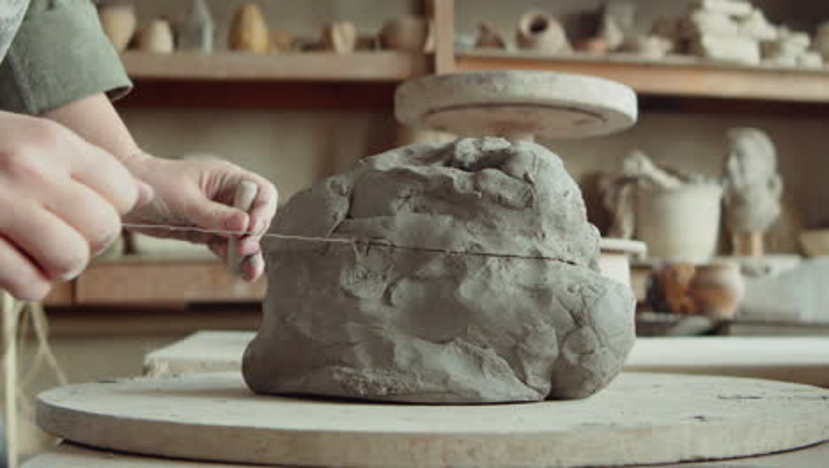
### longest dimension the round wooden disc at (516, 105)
1.0 ft.

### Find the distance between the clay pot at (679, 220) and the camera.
8.6 ft.

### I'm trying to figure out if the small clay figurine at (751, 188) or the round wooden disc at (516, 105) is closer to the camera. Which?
The round wooden disc.

